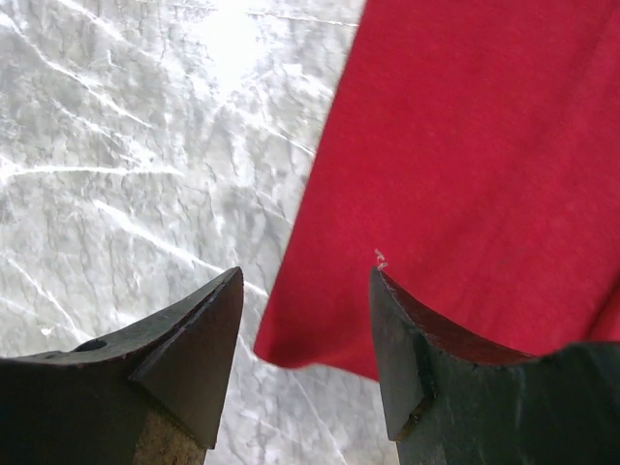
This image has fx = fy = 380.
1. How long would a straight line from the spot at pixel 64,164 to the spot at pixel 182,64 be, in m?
About 0.080 metres
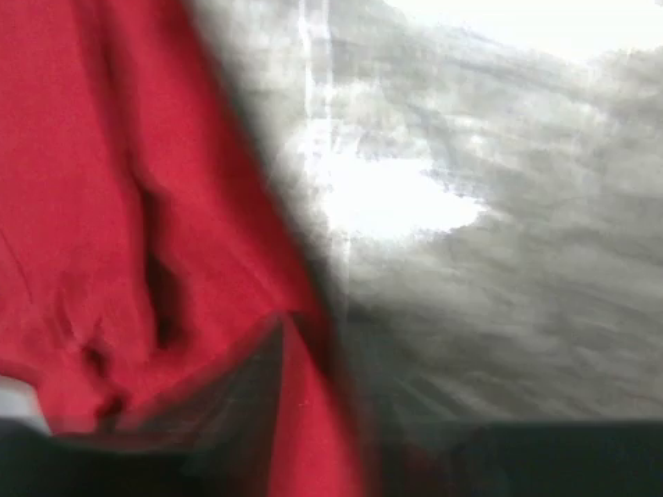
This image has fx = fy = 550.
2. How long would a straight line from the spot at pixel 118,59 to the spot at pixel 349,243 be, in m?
About 0.087 metres
